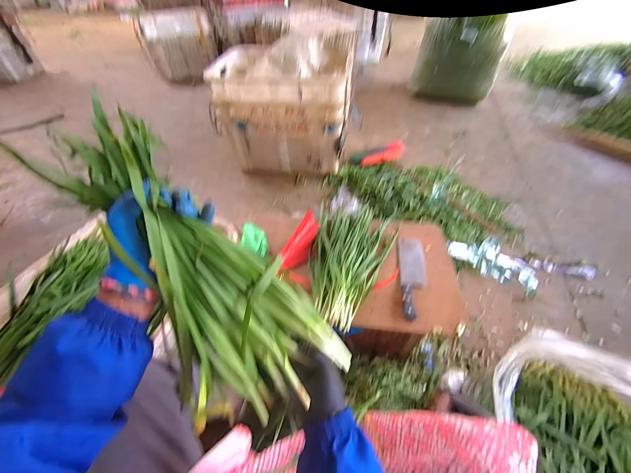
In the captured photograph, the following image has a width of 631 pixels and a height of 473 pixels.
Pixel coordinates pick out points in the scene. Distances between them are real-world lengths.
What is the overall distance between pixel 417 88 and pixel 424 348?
1965 mm

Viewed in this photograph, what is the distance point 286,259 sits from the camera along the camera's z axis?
0.771 meters

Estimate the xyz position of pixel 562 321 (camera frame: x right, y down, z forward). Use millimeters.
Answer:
(848, 292, 922)

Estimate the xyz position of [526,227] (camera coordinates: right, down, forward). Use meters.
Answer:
(0.954, -0.042, 1.212)

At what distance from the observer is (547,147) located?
1.594m

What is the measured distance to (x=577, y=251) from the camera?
1110mm

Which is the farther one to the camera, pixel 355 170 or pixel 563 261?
pixel 355 170

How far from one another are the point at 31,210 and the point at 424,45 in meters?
2.631

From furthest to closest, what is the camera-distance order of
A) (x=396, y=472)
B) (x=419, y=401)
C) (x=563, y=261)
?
1. (x=563, y=261)
2. (x=419, y=401)
3. (x=396, y=472)

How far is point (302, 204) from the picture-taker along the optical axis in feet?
4.584

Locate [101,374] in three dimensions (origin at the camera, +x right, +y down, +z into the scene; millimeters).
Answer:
(-204, 132, 255)

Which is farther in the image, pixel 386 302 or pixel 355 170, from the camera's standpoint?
pixel 355 170

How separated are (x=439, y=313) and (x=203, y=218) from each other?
579mm

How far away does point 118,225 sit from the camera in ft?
0.944

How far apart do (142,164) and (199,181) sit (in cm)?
129.6

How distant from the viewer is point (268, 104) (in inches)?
49.60

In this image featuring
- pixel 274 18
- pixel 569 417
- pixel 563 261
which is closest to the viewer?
pixel 569 417

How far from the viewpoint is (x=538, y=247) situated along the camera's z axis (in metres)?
1.121

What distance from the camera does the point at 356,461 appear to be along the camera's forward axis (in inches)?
12.12

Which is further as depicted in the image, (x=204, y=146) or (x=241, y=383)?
(x=204, y=146)

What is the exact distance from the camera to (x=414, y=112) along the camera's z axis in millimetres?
2032

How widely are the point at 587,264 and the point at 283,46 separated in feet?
5.464

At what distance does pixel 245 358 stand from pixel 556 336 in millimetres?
617
